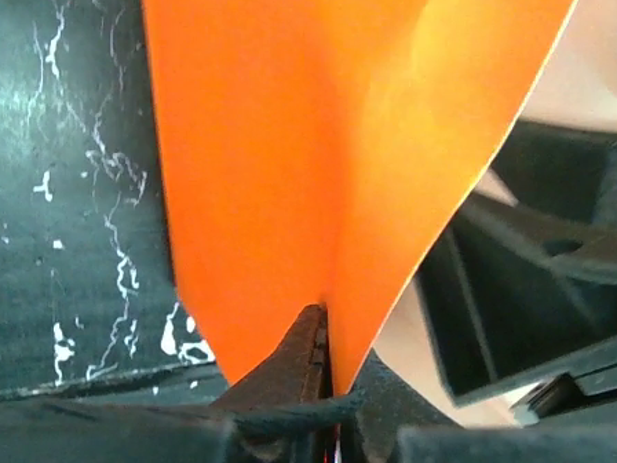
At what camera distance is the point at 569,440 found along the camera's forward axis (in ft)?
0.105

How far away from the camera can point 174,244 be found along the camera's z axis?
0.327m

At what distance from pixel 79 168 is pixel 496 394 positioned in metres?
0.247

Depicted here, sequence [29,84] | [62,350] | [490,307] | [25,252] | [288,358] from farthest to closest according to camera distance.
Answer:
[62,350], [25,252], [29,84], [490,307], [288,358]

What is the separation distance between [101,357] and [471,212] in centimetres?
29.2

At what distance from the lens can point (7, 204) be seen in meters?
0.312

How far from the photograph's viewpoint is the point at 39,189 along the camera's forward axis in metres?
0.315

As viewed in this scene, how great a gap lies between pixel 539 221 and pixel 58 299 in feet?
0.947

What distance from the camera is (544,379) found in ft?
0.465

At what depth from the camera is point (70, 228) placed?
0.331 meters

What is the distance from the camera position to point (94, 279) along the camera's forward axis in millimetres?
350

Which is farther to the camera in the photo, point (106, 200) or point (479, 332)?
point (106, 200)

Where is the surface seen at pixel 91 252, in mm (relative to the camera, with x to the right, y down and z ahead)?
(-122, 12, 342)

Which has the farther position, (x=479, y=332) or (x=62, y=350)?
(x=62, y=350)

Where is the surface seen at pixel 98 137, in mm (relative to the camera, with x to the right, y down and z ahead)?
(-108, -49, 316)

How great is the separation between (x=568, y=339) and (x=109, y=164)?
10.20 inches

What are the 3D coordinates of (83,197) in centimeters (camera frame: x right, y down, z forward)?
(-12.1, -1.8, 32.6)

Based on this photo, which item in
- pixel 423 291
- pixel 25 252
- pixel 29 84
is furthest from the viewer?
pixel 25 252

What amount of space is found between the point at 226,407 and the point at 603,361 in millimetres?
84

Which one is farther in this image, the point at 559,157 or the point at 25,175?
the point at 25,175

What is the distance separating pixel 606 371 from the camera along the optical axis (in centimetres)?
12.4

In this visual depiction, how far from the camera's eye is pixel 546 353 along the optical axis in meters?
0.142

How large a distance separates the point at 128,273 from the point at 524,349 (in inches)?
10.38
